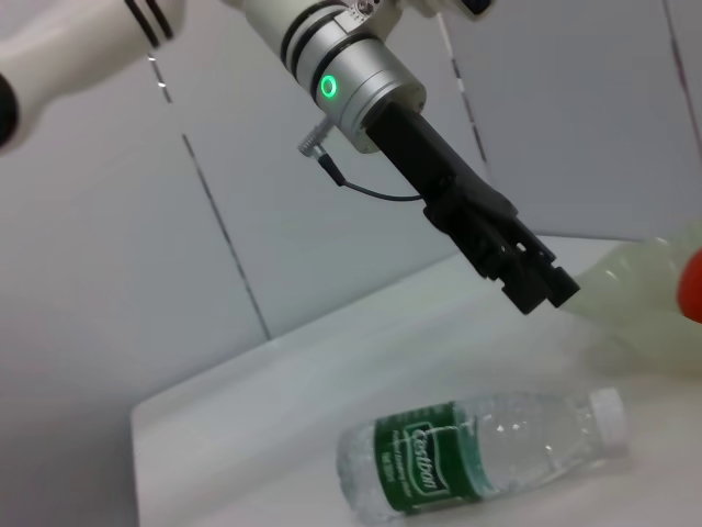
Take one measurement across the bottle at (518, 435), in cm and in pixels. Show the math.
Real size ≈ 17.9 cm
Endpoints: (340, 484), (622, 408)
Size in the image = √((622 − 340)² + (484 − 408)²) = 292 px
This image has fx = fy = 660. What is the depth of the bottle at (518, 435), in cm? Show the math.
Distance = focal length × real size / size in the image = 660 × 17.9 / 292 = 40.5 cm
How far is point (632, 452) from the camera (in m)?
0.409
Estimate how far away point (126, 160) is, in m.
0.843
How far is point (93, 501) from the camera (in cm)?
88.3
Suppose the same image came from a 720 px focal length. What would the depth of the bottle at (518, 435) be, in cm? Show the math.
Distance = focal length × real size / size in the image = 720 × 17.9 / 292 = 44.1 cm
